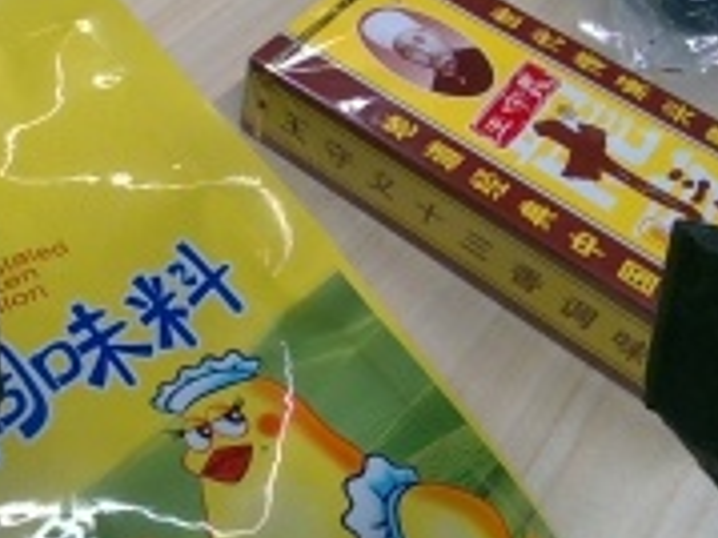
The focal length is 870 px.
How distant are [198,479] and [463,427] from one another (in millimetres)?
49

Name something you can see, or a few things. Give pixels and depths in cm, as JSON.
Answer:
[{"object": "boxed packet", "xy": [543, 162], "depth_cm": 18.2}, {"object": "yellow pouch", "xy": [62, 395], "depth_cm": 13.7}]

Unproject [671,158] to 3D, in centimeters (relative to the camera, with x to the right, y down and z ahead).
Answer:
(6.4, -2.3, 19.0)

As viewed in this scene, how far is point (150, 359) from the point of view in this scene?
0.479 ft

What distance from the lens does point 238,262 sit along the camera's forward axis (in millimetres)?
162

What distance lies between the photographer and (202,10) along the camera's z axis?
0.730 feet

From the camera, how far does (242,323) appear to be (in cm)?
15.5

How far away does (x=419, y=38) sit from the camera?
0.197 metres

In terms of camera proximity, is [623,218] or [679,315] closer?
[679,315]

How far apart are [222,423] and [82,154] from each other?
66mm

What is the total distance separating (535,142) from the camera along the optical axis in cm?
18.5

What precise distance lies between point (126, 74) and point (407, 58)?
6.1 cm

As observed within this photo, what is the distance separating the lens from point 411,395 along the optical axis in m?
0.157

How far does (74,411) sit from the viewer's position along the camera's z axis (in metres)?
0.136

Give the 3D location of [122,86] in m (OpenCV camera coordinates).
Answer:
(-0.050, -0.039, 0.178)

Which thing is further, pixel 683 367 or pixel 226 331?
pixel 226 331

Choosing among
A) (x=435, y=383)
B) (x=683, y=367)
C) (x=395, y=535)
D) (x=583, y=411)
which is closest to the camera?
(x=683, y=367)
